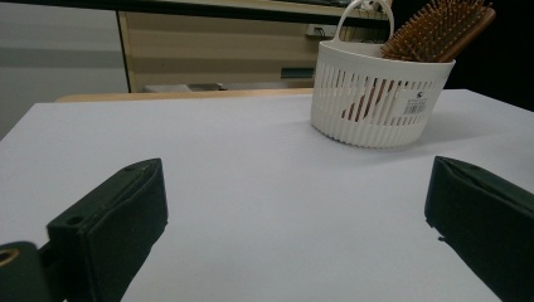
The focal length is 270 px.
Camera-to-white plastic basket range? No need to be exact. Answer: From where the picture was taken, the white plastic basket is about 29 cm away.
